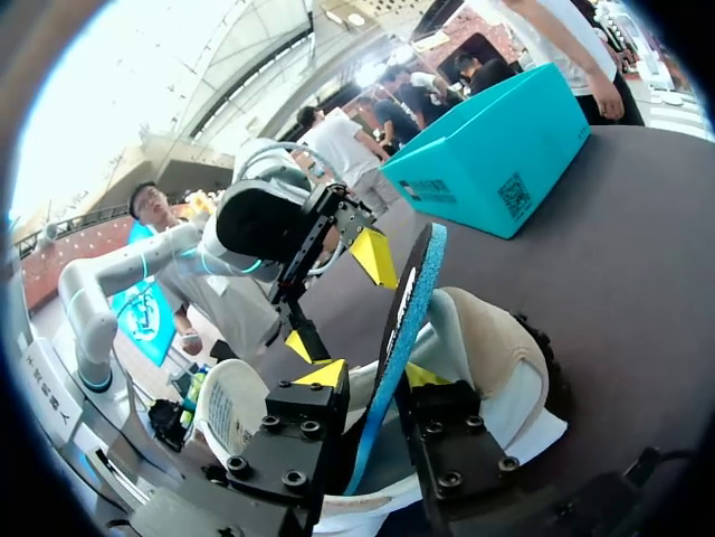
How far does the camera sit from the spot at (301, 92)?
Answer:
roughly 182.6 in
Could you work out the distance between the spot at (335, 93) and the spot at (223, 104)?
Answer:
roughly 122.8 in
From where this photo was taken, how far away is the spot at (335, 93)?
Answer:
roughly 202.9 in
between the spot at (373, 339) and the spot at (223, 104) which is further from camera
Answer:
the spot at (223, 104)
